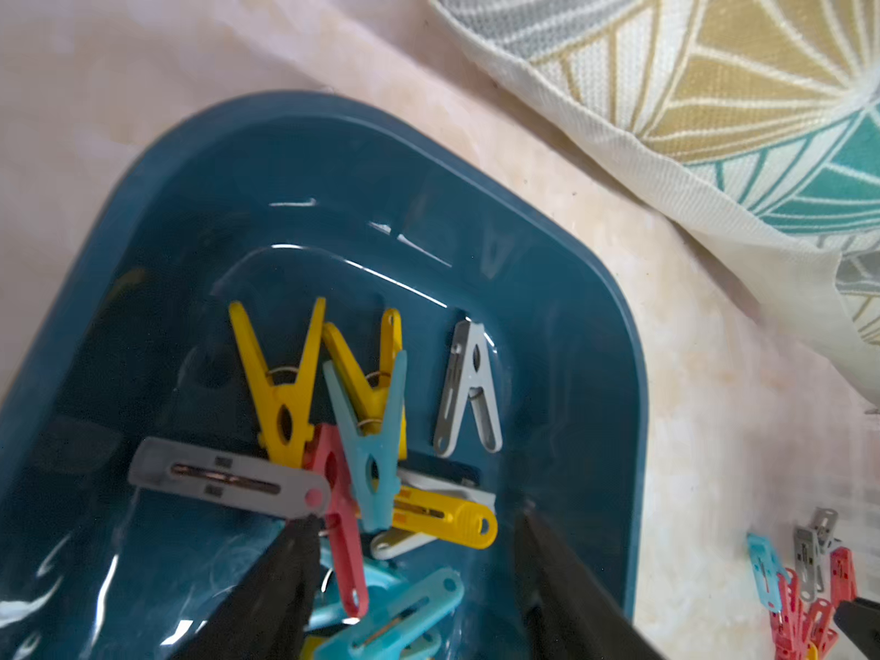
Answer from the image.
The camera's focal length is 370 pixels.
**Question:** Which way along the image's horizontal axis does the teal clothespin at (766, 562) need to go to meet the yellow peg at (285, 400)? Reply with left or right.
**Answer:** left

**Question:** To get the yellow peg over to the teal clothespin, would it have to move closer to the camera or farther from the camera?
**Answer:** farther

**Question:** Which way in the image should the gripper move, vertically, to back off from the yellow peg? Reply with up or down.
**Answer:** down

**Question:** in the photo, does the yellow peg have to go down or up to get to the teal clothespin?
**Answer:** down

